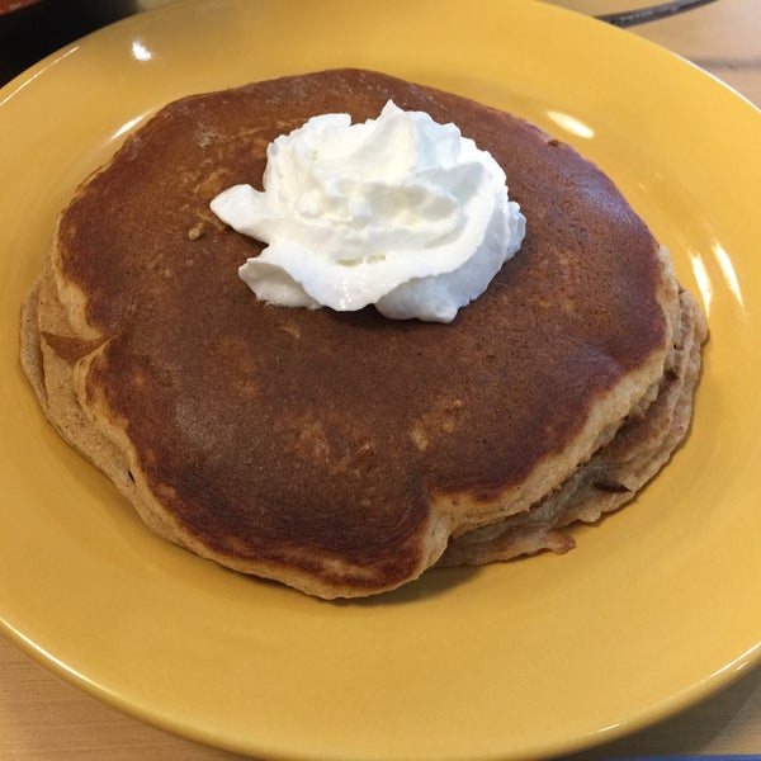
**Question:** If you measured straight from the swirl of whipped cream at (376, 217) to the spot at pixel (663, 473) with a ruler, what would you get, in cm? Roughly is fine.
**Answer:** About 10 centimeters.

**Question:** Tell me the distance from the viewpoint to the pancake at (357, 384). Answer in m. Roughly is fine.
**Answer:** About 0.30 meters.

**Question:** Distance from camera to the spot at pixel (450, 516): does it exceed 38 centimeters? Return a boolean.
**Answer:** False

